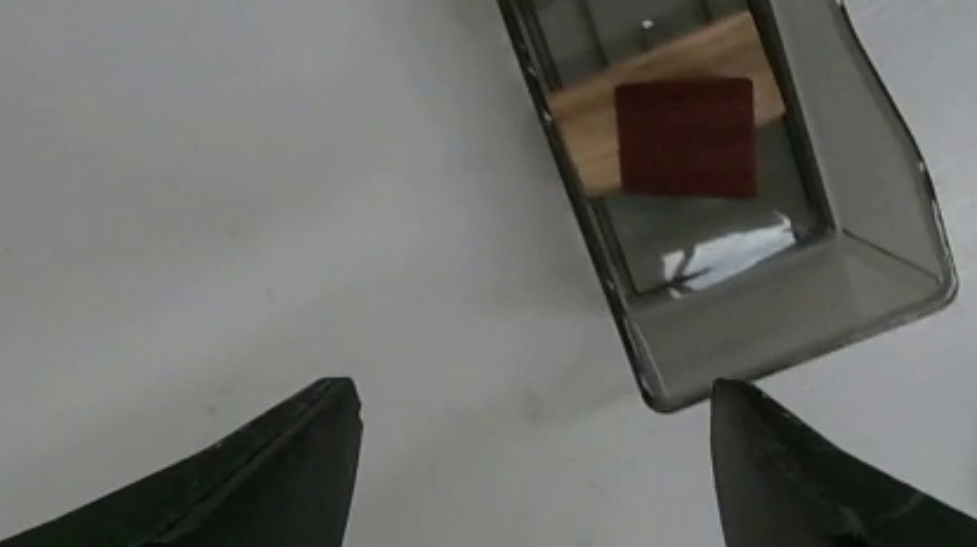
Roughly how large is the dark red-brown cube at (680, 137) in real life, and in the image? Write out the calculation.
Real size ≈ 3.6 cm
Endpoints: (619, 137), (753, 137)
Size in pixels = 753 - 619 = 134 px
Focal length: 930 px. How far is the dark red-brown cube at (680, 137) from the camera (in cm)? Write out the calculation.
Distance = focal length * real size / size in pixels = 930 * 3.6 / 134 = 25.0 cm
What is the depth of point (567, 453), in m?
0.290
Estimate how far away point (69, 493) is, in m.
0.278
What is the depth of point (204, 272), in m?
0.265
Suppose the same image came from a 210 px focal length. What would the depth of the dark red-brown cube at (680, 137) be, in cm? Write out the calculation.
Distance = focal length * real size / size in pixels = 210 * 3.6 / 134 = 5.6 cm
